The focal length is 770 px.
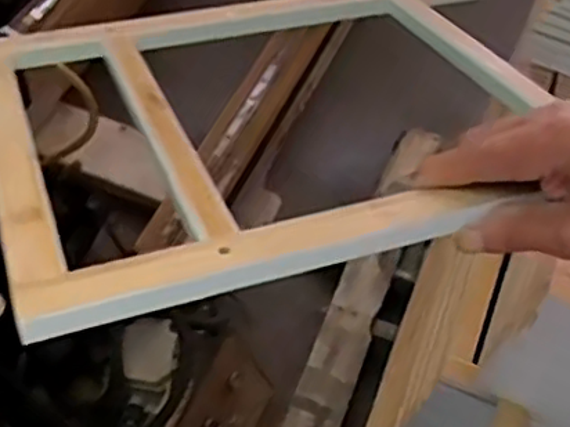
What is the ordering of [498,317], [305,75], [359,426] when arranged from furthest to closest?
[305,75], [359,426], [498,317]

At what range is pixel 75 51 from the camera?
52.4 centimetres

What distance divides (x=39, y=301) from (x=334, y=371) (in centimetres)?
125.5

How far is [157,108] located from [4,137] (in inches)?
3.42

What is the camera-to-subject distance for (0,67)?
0.496m

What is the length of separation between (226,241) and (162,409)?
0.887 metres

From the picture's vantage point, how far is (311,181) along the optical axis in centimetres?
214.1

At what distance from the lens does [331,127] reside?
203.1 centimetres

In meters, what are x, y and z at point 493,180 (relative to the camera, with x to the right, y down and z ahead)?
(0.100, -0.016, 0.372)

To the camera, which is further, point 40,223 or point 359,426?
point 359,426

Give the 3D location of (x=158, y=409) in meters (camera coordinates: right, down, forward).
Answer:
(-0.193, 0.298, 1.172)

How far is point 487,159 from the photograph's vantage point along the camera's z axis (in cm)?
37.0

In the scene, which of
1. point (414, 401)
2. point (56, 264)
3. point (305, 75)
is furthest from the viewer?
point (305, 75)

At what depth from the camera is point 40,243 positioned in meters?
0.354

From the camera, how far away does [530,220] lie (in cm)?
36.4

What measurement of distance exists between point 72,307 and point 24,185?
9.4cm

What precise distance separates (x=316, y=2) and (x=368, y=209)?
0.862ft

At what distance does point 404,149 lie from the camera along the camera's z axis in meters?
1.891

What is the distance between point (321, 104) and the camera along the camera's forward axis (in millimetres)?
1978

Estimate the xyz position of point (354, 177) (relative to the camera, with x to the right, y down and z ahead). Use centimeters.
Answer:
(19.2, -10.0, 213.6)

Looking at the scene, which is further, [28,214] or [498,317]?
[498,317]

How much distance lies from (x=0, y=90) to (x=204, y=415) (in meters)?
0.902

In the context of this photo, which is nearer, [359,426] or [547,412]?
[547,412]
